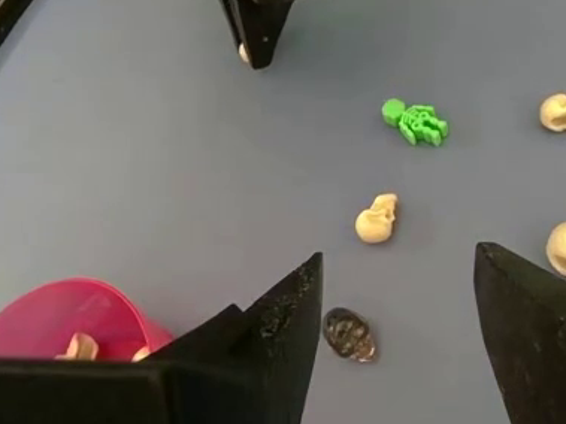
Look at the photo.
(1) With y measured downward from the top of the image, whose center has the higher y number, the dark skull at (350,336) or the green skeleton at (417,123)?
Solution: The dark skull
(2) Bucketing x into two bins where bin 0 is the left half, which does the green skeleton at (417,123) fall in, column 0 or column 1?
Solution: Column 1
